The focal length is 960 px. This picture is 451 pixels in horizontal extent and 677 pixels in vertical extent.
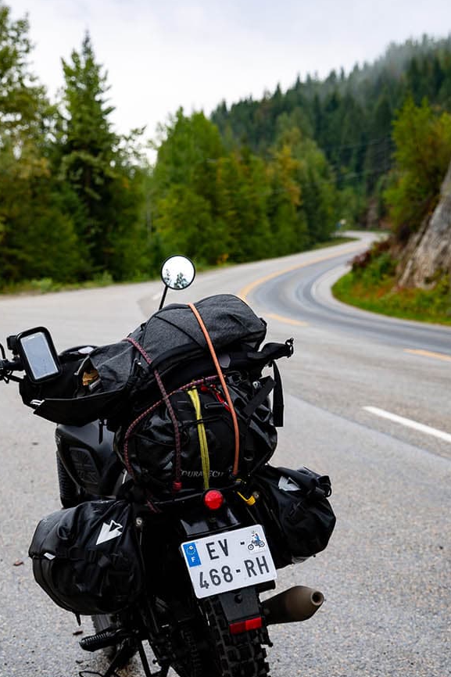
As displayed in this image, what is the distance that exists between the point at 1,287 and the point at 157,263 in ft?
99.1

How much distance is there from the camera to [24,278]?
48.5 metres

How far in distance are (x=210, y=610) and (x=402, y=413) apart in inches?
266

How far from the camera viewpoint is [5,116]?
169ft

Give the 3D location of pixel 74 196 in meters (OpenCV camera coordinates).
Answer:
(-8.58, -8.06, 54.89)

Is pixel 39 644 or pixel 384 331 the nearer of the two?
pixel 39 644

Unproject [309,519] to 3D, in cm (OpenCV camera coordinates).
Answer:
(27, 58, 308)

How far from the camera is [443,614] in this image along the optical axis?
417 cm

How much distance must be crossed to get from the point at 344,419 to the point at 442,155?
2787 cm

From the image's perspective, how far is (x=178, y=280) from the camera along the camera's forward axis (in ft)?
11.3

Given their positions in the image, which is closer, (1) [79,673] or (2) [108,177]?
(1) [79,673]

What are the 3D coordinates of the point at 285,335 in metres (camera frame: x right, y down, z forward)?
(1.10, -0.05, 17.55)

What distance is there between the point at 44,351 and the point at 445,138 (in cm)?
3427

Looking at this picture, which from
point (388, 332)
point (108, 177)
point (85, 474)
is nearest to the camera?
point (85, 474)

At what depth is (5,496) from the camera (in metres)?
6.40

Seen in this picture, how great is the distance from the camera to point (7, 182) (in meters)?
46.9

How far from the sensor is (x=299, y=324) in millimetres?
21901

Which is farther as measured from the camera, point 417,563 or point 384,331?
point 384,331

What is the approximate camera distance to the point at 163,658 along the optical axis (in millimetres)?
3010

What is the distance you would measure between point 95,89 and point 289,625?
179ft

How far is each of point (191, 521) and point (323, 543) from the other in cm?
49

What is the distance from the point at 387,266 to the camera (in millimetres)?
37474

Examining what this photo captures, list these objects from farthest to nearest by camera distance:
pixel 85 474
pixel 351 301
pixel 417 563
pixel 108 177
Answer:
pixel 108 177
pixel 351 301
pixel 417 563
pixel 85 474
